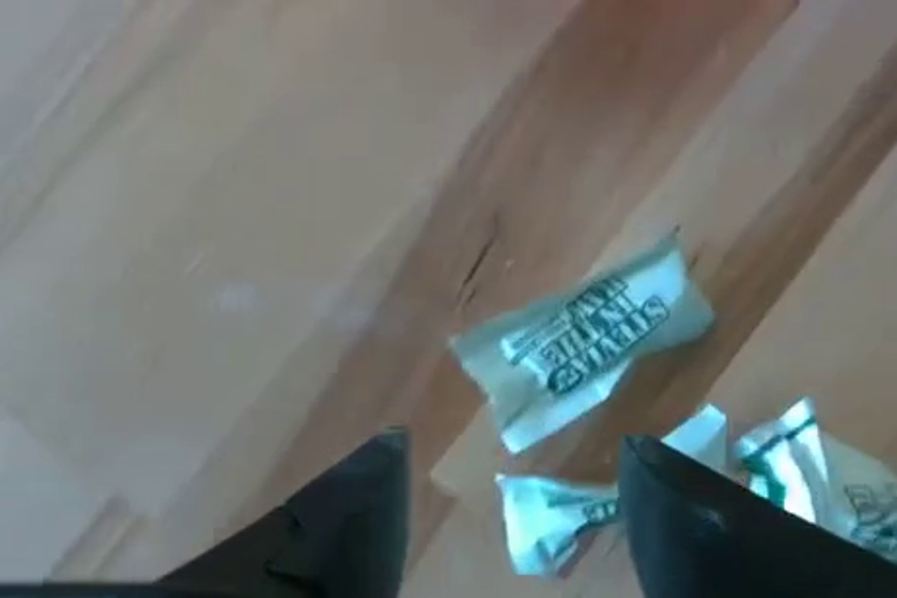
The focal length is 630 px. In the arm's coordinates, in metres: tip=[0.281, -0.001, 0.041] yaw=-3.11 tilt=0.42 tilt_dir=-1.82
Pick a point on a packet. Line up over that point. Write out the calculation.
Packet: pixel (546, 358)
Spot straight below the gripper: (485, 443)
Offset right in the image ≈ 0.014 m
Offset up in the image ≈ 0.021 m
Image right, in the arm's axes = (cos(yaw), sin(yaw)) = (cos(-3.11), sin(-3.11)) = (-1.000, -0.032)
Image up, in the arm's axes = (-sin(yaw), cos(yaw)) = (0.032, -1.000)
Move = offset right × image right + offset up × image up = 0.014 × (-1.000, -0.032) + 0.021 × (0.032, -1.000) = (-0.013, -0.021) m
New position = tip + move = (0.281, -0.001) + (-0.013, -0.021) = (0.268, -0.022) m
Distance to move = √((-0.013)² + (-0.021)²) = 0.025 m
Lined up before moving (within 0.02 m)? 0.025 ≥ 0.02, so no
